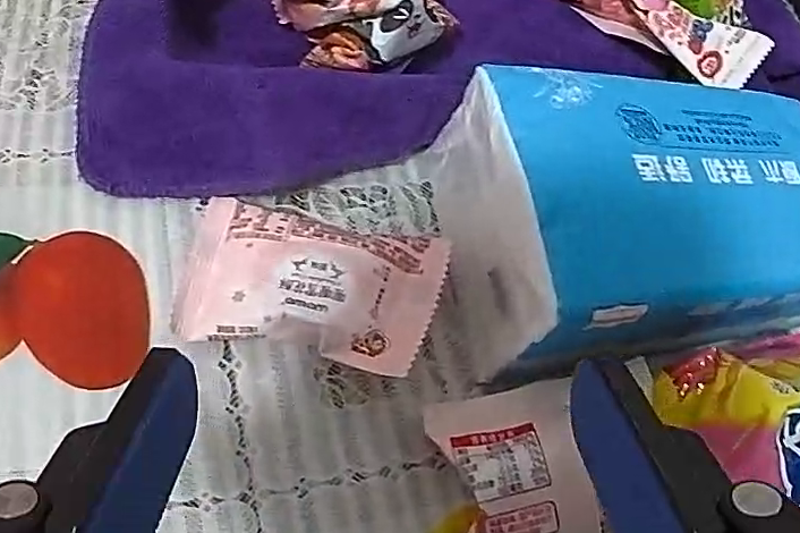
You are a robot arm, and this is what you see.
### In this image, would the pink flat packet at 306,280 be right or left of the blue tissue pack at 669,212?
Left.

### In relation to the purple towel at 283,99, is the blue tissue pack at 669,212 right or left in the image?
Right.

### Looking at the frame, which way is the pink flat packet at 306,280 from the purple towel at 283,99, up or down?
Down.

